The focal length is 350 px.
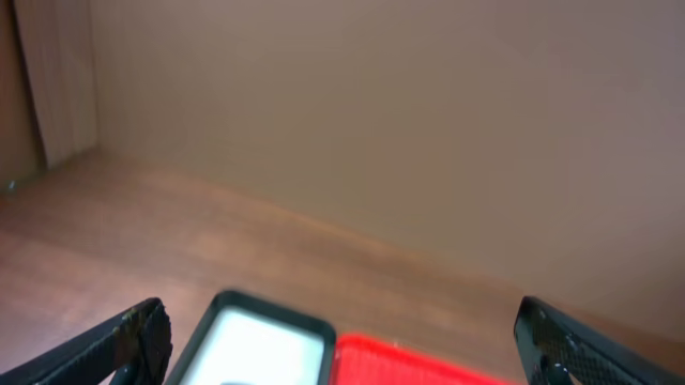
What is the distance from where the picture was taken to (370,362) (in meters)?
0.530

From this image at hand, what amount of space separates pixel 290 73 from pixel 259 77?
0.193ft

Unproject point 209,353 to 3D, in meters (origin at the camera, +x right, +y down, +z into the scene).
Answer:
(-0.182, 0.218, 0.468)

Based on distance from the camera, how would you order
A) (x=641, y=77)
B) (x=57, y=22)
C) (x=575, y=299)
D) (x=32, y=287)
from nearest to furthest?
(x=32, y=287)
(x=641, y=77)
(x=57, y=22)
(x=575, y=299)

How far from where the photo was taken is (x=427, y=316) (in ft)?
2.105

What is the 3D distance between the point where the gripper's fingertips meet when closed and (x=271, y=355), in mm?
454

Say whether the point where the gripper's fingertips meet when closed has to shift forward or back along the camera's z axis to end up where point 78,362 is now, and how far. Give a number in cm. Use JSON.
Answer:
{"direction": "back", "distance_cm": 3.1}

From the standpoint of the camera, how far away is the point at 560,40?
0.517 m

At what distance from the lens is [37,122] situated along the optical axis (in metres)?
0.626

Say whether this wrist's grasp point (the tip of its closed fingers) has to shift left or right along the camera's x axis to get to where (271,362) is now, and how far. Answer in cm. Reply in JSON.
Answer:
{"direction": "left", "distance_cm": 10.0}

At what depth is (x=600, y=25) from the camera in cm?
49.9

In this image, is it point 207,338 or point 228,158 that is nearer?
point 207,338

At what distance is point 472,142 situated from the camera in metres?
0.624

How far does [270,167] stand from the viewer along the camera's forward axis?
71.8 centimetres

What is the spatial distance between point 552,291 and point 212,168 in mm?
807

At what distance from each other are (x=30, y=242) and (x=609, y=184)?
97.3 cm

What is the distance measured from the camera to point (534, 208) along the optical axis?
67.8cm

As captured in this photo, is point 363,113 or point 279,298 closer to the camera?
point 279,298

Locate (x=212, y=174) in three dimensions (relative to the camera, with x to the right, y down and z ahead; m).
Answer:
(-0.283, -0.040, 0.751)

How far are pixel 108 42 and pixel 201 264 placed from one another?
1.443 ft

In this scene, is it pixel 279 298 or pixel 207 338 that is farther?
pixel 279 298

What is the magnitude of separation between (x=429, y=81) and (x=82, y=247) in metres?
0.618

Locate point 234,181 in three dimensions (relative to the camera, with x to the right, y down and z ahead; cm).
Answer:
(-23.4, -2.6, 75.1)

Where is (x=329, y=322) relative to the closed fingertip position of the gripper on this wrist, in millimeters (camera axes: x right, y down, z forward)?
(-20, 159, 423)

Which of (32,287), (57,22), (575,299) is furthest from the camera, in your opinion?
(575,299)

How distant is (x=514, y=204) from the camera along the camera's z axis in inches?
26.79

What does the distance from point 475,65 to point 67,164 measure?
0.784m
